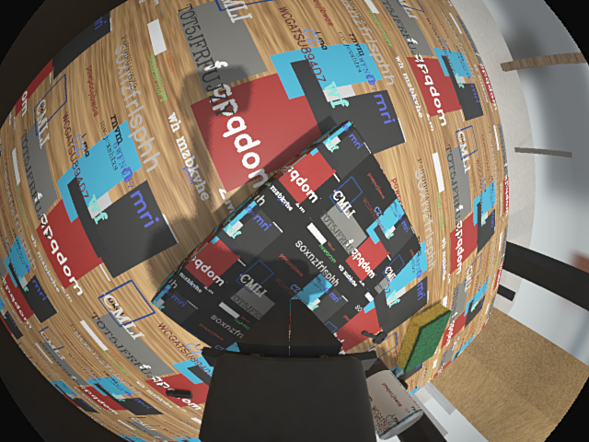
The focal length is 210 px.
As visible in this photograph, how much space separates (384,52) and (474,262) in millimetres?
374

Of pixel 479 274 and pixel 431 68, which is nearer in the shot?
pixel 431 68

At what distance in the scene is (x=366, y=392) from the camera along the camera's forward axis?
0.066 m

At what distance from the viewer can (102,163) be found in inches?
4.67

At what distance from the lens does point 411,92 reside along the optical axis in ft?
0.572

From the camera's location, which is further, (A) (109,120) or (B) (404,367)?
(B) (404,367)

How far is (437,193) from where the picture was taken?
21.1 cm

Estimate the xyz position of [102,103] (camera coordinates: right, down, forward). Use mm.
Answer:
(-170, -104, 105)

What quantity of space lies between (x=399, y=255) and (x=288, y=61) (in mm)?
199

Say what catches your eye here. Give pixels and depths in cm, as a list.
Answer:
- book (296, 246): 14.3 cm
- can (389, 401): 16.7 cm
- sponge (422, 337): 22.9 cm
- key (375, 338): 23.5 cm
- plug (179, 394): 17.6 cm

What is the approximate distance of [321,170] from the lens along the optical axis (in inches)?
5.34

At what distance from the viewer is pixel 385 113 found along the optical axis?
17.2cm

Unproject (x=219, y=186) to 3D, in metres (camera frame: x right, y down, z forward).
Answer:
(-0.058, -0.027, 0.152)

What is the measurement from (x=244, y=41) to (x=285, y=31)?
0.130 ft

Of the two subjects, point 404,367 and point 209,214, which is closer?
point 209,214

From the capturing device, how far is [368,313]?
0.727 feet

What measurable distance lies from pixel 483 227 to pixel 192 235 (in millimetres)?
441

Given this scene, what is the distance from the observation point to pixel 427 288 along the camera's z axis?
0.245 metres
